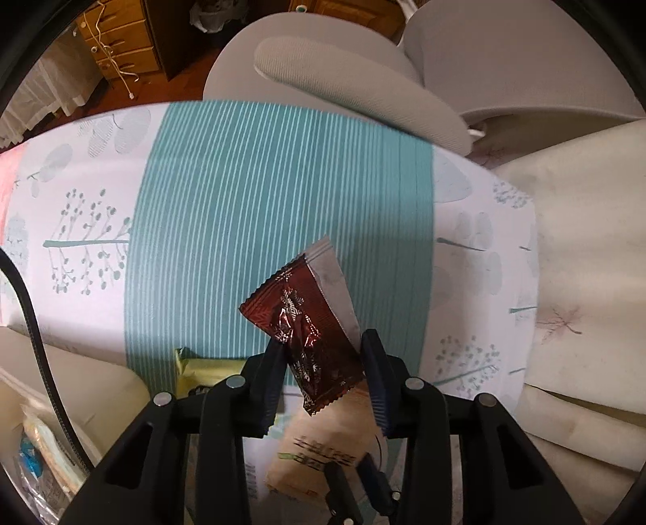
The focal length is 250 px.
### Find a red snack packet and give the pixel.
[310, 334]

### Which of the spot at pixel [365, 366] or the spot at pixel [218, 239] is the shorter distance from the camera?
The spot at pixel [365, 366].

### Give me the depth of the spot at pixel [244, 215]. A rough figure will do. Don't use digits.
Six inches.

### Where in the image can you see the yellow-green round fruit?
Yellow-green round fruit not visible.

### Find the tablecloth and give the pixel.
[250, 202]

